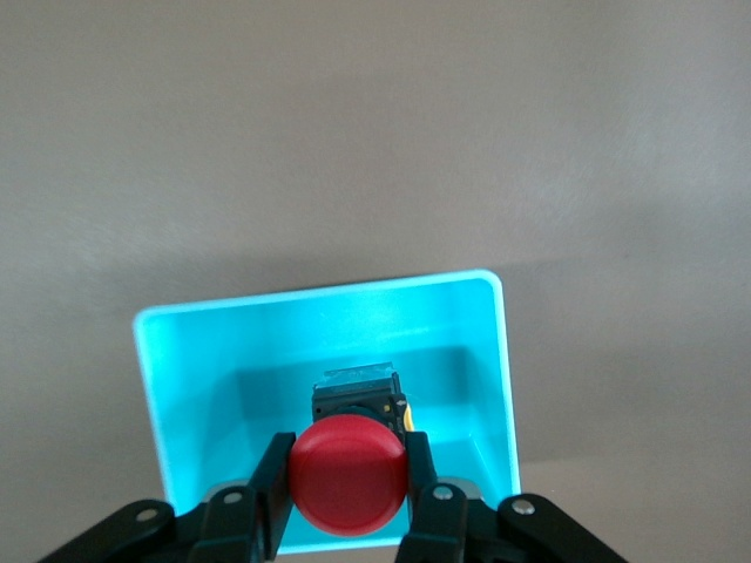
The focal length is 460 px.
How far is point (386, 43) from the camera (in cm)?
22.8
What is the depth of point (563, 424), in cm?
24.6
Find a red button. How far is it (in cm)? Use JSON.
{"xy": [347, 462], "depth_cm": 13.6}
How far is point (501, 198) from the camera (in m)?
0.23
